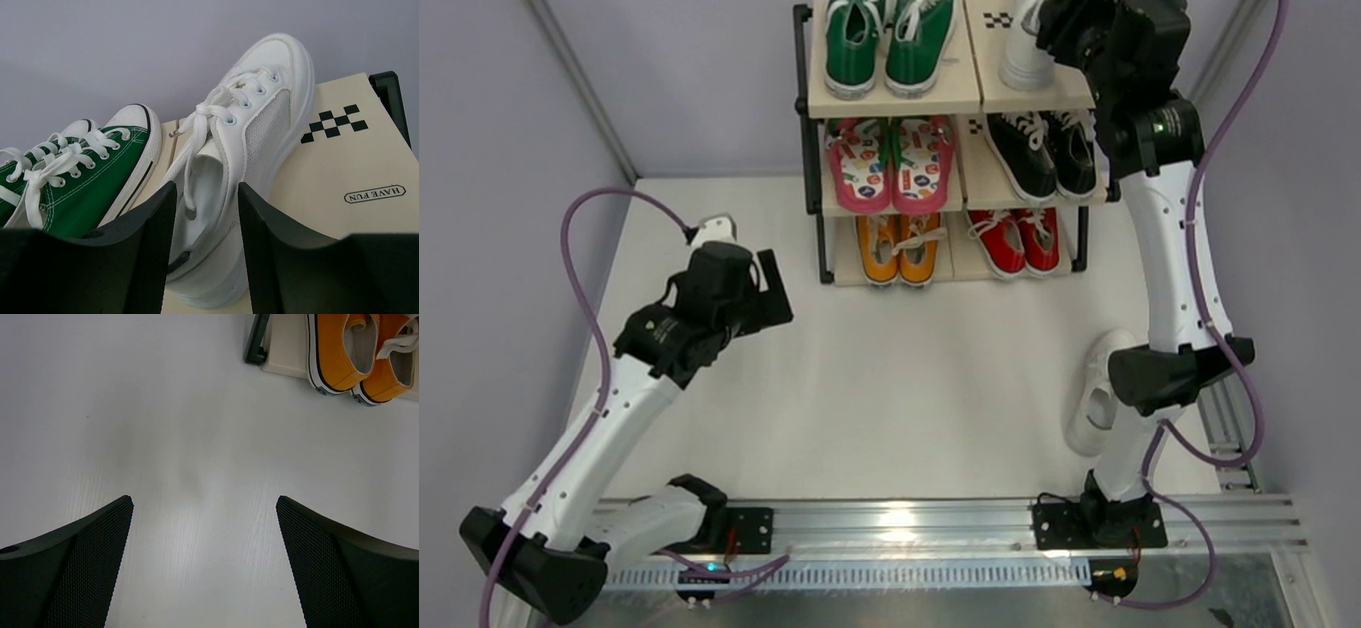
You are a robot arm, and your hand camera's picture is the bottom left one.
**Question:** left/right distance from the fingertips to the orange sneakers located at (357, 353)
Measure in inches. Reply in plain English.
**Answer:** The left/right displacement of the orange sneakers located at (357, 353) relative to the tool tip is 7.6 inches to the right.

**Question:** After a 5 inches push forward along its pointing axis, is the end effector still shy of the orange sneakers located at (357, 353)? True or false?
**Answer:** true

